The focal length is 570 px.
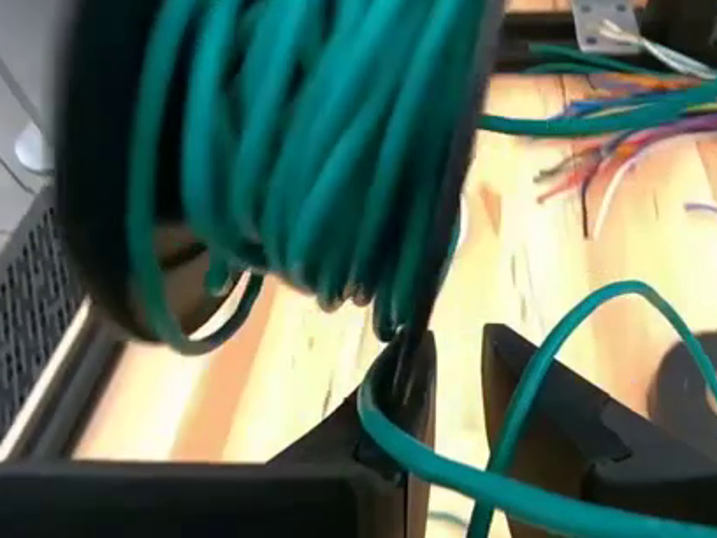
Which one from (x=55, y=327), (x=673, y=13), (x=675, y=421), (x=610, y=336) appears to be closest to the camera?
(x=675, y=421)

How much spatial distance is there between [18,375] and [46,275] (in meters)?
0.127

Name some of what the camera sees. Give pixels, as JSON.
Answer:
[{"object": "loose teal strand", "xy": [449, 472]}]

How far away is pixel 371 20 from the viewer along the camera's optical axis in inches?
2.49

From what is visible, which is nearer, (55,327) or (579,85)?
(579,85)

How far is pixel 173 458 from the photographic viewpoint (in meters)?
0.302

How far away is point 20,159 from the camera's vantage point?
1759mm

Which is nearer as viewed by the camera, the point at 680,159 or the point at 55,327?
the point at 680,159

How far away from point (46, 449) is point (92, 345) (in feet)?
0.198

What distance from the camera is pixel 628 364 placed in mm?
295

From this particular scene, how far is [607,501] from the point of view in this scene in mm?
55

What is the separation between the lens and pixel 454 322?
0.329 m

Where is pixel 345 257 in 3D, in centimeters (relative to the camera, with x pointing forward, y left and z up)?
(7.5, 0.2, 0.2)

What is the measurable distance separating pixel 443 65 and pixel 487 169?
13.93 inches

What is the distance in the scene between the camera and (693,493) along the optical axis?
0.133ft

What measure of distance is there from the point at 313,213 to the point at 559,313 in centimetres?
28.1

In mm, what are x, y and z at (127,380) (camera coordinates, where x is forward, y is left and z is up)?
(336, 130, -63)

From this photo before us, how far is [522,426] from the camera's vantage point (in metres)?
0.079
